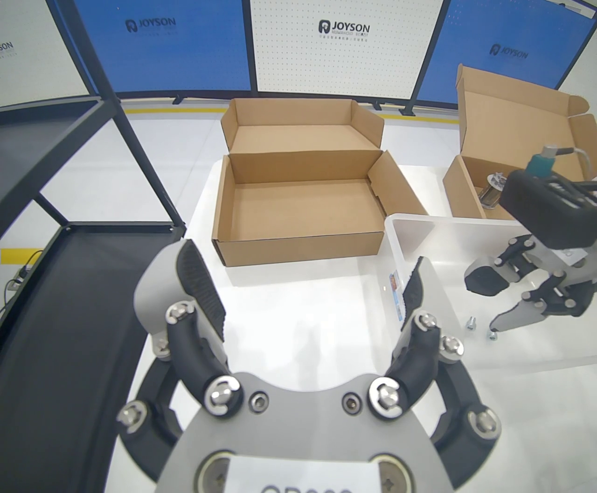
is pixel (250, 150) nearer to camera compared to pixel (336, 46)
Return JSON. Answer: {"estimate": true}
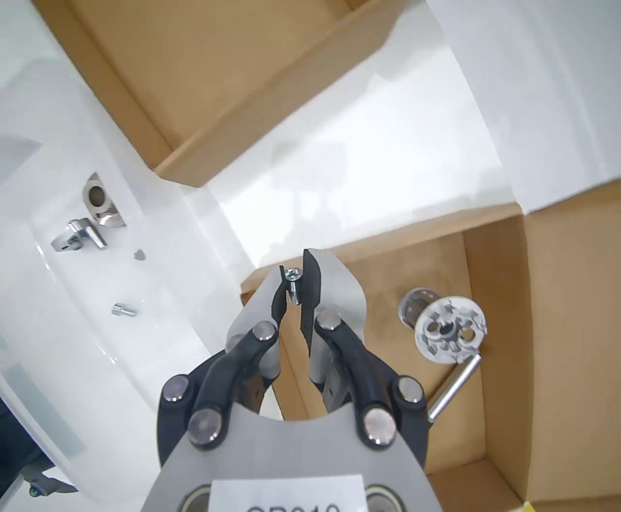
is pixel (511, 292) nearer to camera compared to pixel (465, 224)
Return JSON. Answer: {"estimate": false}
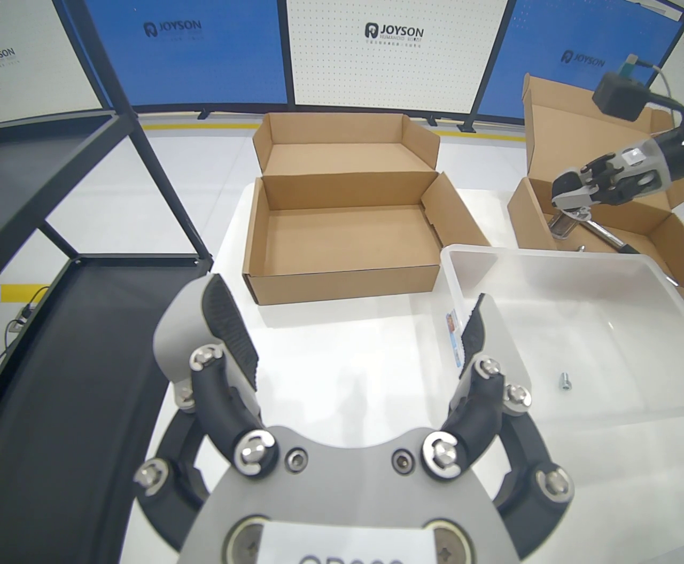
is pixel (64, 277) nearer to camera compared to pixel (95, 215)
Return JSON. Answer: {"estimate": true}
